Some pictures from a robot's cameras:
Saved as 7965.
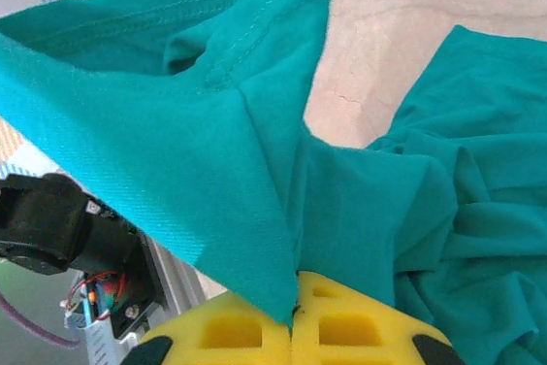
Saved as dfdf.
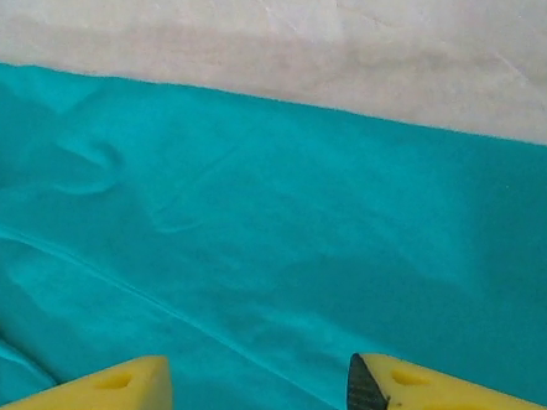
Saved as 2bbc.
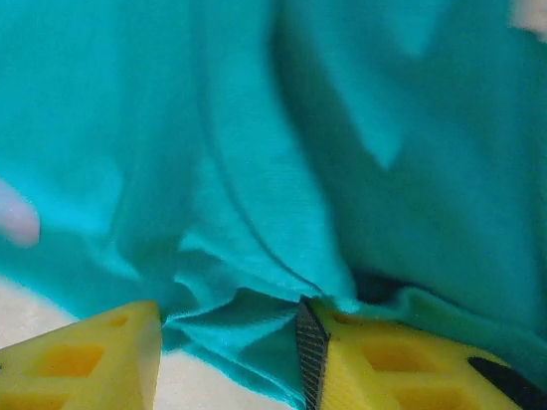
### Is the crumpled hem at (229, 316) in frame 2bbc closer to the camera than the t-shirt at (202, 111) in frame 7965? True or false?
False.

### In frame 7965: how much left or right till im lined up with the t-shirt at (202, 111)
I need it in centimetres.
1.9 cm to the left.

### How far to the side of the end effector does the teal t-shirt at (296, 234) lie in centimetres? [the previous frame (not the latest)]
1.5 cm to the right.

